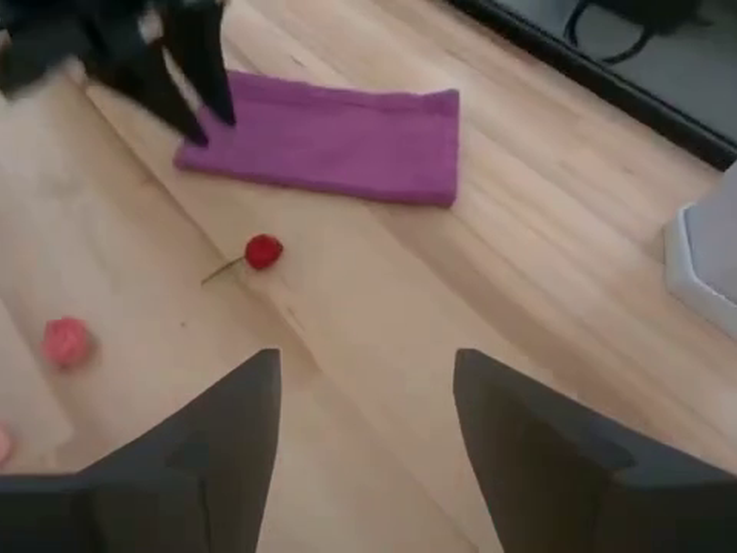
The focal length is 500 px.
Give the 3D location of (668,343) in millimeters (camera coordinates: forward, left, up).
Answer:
(359, -206, -46)

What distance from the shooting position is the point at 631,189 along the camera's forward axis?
0.436 metres

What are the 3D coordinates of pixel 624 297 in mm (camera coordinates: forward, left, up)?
(375, -185, -15)

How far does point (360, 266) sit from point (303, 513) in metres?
0.168

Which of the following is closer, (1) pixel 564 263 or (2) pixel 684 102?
(1) pixel 564 263

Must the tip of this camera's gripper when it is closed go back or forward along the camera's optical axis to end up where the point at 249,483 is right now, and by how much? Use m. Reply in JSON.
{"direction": "back", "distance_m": 0.035}

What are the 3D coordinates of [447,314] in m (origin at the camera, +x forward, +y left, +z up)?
(0.351, -0.054, -0.026)

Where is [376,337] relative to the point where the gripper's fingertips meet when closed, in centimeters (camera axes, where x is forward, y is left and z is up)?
(22.5, -0.4, -2.2)

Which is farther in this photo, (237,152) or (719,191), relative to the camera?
(237,152)

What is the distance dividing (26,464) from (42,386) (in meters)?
0.047

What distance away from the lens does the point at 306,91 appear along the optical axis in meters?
0.443

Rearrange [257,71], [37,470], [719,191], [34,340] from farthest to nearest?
1. [257,71]
2. [719,191]
3. [34,340]
4. [37,470]

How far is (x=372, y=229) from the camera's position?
382mm

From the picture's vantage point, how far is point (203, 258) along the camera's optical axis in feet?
1.152

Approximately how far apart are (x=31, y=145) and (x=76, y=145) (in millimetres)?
37

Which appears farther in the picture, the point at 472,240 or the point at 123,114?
the point at 123,114

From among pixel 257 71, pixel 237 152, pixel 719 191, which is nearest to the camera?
pixel 719 191

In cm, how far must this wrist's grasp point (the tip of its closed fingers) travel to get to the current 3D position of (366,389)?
21.1

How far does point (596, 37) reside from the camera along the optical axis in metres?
2.028

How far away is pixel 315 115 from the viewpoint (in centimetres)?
43.2

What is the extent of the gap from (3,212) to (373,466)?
328 millimetres

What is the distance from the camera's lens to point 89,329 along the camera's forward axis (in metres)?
0.312

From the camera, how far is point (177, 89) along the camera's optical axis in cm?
28.6

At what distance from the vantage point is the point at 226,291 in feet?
1.113

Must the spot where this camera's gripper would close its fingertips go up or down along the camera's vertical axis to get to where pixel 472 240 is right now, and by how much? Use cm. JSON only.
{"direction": "up", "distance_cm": 4.7}

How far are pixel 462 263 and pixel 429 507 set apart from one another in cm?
17.2

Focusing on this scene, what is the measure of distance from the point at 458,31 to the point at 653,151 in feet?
0.756
